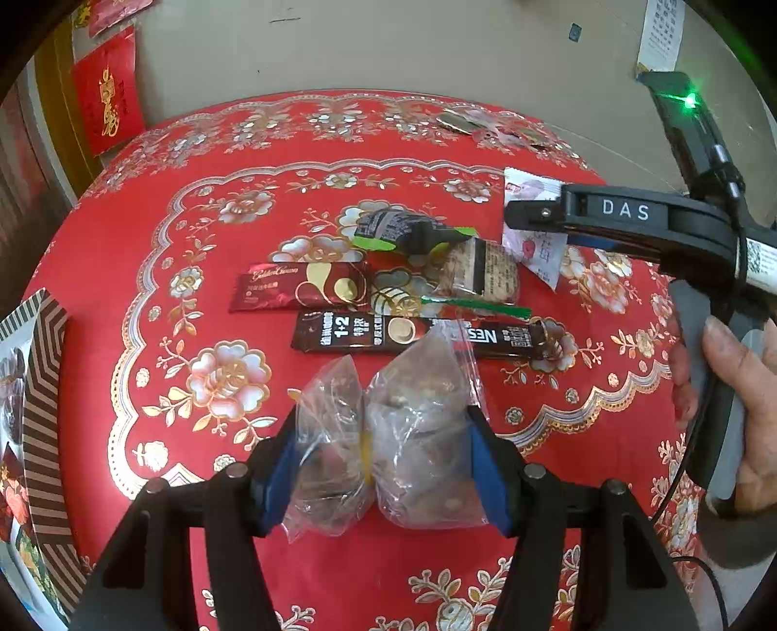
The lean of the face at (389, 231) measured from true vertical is 46°.
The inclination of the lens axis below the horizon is 57°.
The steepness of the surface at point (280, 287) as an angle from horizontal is 16°.
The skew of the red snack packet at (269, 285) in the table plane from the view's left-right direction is 3°.
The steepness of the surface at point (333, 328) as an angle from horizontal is 7°.
